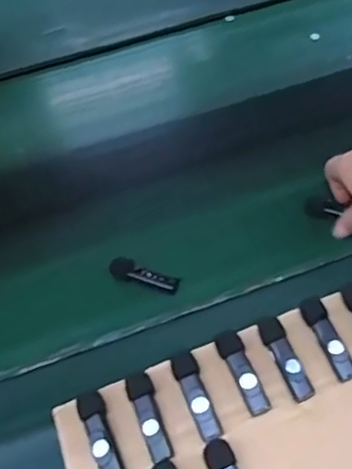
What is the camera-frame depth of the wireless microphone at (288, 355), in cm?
43.0
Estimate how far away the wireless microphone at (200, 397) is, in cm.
41.5
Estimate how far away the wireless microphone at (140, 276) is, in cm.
54.4
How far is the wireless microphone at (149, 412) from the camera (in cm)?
41.0
